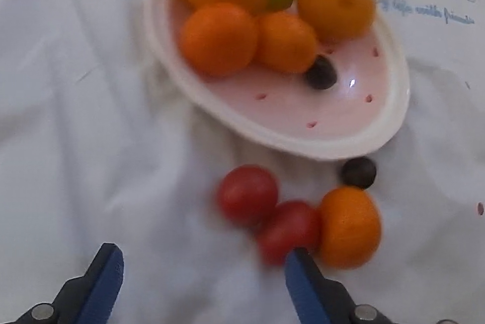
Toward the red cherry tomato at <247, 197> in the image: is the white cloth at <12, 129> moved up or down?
down

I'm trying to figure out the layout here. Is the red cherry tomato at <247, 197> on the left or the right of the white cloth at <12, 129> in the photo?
right

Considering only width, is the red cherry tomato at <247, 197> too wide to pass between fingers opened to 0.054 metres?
no

